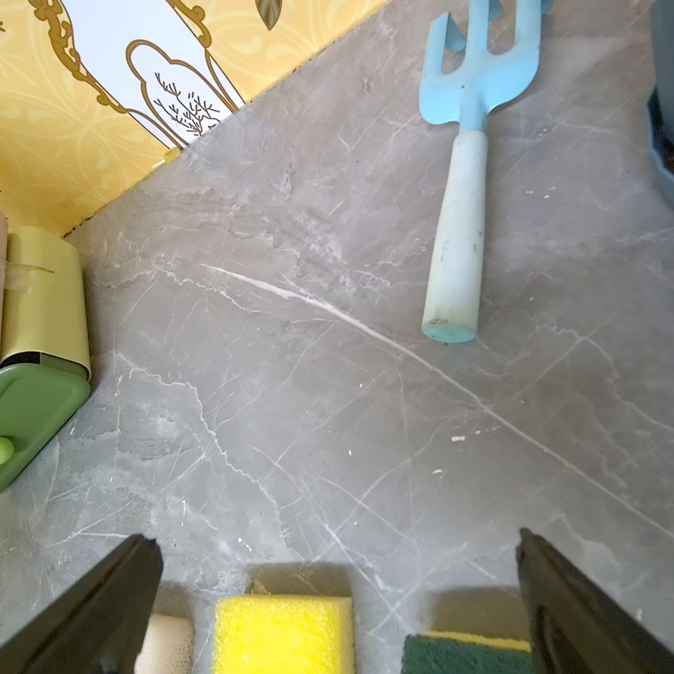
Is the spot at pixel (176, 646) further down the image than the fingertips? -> yes
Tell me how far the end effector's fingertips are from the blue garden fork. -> roughly 22.4 centimetres
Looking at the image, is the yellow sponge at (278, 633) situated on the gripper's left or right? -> left
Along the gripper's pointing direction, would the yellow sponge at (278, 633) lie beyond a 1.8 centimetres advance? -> yes
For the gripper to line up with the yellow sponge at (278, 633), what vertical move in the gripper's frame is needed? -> down by 10.7 centimetres
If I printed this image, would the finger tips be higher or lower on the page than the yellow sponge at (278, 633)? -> higher
